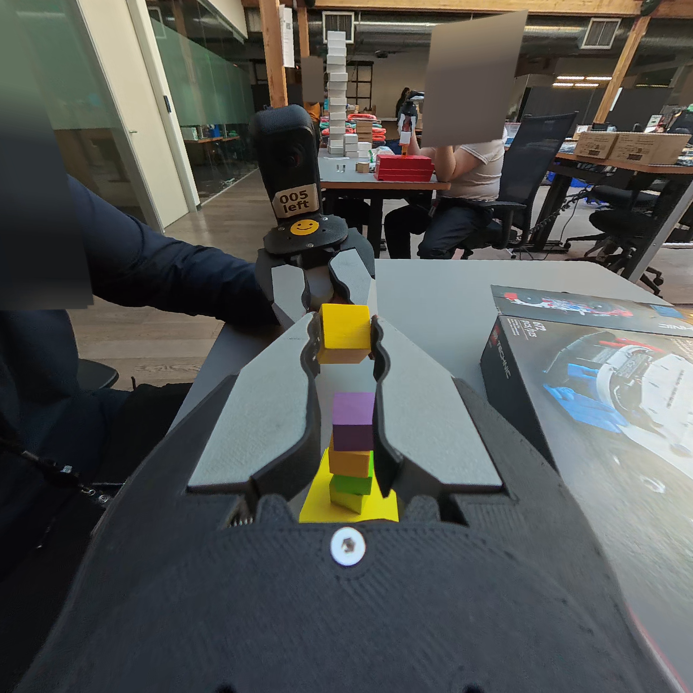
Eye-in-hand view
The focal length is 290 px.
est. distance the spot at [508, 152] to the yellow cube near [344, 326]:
2283 millimetres
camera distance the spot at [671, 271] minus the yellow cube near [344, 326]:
2350 millimetres
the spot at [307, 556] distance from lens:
49 millimetres
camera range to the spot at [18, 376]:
306 millimetres
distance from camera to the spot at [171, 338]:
1653 millimetres
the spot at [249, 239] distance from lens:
3037 millimetres
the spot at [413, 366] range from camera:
99 millimetres
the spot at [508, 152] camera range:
1807 millimetres
